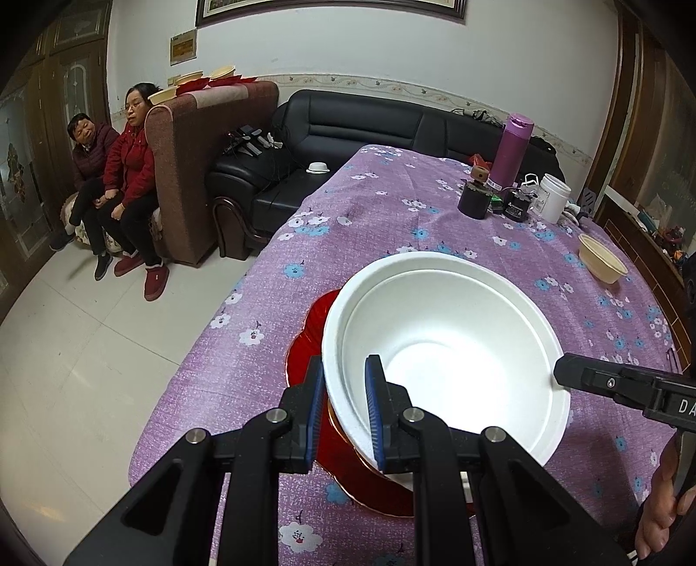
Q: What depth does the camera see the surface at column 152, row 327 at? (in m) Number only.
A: 1.051
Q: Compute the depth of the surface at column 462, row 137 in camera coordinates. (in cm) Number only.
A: 125.2
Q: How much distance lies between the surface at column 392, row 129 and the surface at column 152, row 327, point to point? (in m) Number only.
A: 1.650
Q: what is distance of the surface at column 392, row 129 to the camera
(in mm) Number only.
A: 1304
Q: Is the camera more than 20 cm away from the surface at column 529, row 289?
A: yes
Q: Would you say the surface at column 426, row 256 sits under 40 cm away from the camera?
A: yes
